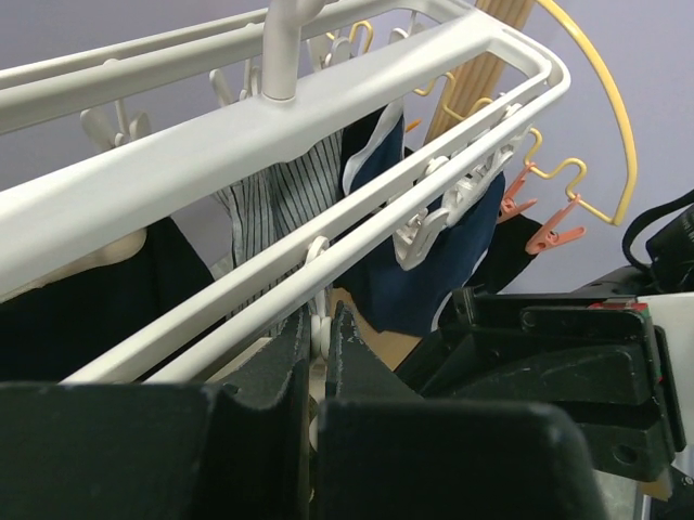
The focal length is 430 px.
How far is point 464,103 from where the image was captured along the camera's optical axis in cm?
43.8

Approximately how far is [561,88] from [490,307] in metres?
0.12

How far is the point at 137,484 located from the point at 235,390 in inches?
1.81

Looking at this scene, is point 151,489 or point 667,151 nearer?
point 151,489

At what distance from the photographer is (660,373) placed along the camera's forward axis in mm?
154

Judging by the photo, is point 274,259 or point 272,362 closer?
point 272,362

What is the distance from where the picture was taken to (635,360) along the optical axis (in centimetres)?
14.6

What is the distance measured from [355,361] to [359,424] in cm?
6.1

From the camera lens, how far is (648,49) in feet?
1.68

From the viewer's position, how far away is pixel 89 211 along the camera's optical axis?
0.376 ft

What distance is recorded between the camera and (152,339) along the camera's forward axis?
0.10 meters

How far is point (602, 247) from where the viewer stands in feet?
2.22

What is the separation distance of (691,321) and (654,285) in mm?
67

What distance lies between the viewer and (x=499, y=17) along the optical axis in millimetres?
369

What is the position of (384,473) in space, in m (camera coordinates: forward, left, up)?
(0.030, -0.003, -0.015)

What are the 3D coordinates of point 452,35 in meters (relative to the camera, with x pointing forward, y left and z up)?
(0.230, -0.059, 0.124)

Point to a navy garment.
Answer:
(455, 244)
